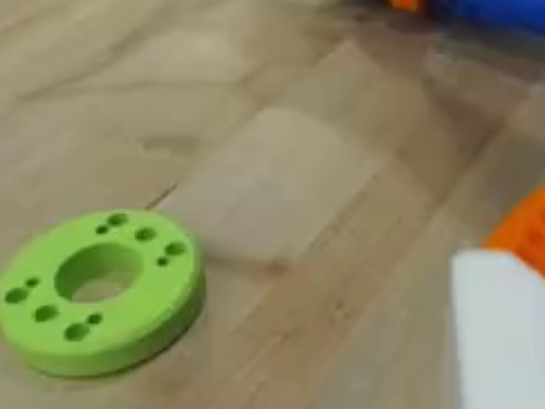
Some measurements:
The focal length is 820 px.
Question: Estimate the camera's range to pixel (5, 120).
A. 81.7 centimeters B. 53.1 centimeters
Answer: B

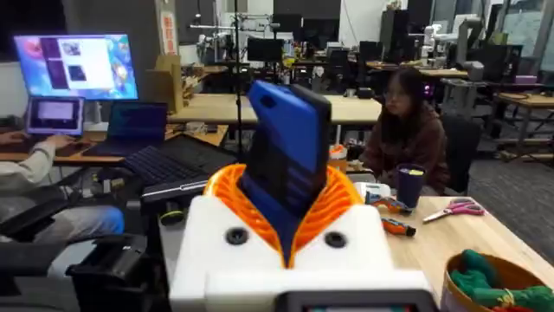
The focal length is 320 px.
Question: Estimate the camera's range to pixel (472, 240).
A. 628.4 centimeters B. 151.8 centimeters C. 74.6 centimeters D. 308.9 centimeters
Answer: C

